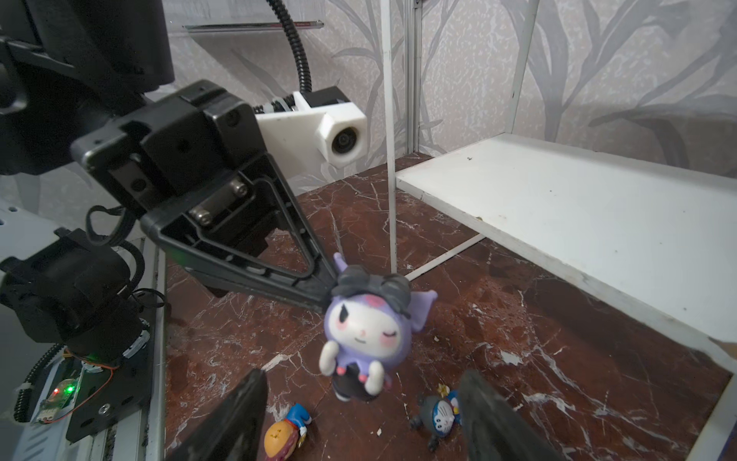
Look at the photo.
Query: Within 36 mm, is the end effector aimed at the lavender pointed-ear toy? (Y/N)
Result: Y
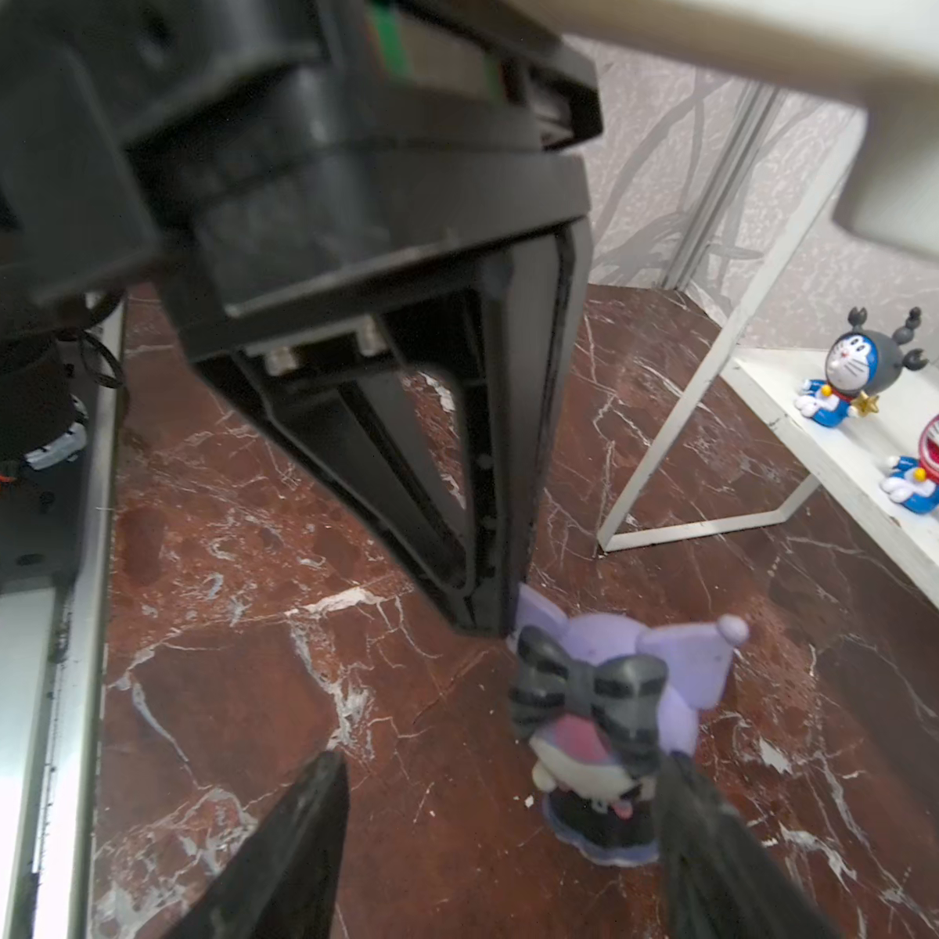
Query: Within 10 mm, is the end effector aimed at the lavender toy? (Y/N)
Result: N
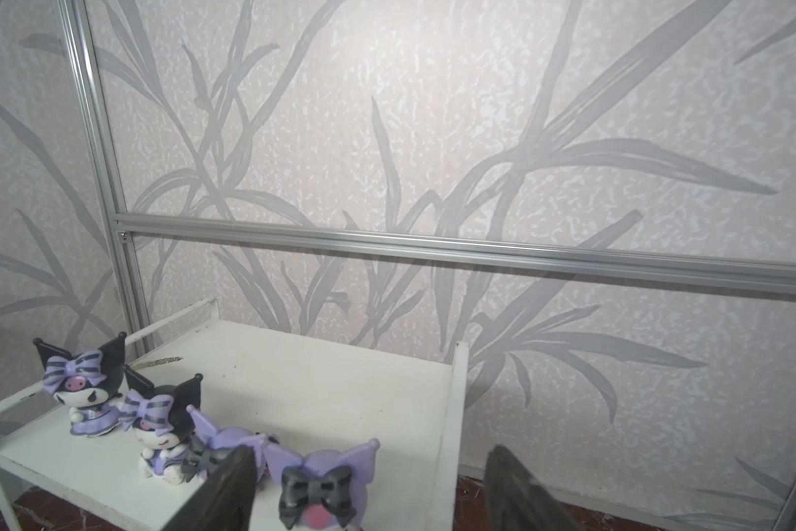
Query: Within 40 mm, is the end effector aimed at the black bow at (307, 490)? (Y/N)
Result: N
